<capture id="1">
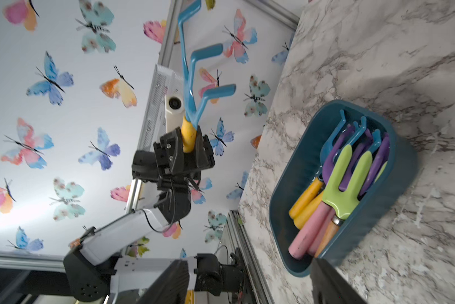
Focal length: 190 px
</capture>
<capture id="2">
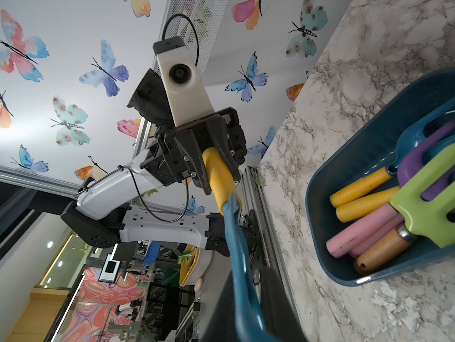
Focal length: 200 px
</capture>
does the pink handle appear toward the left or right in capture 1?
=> right
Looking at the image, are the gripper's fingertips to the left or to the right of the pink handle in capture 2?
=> left
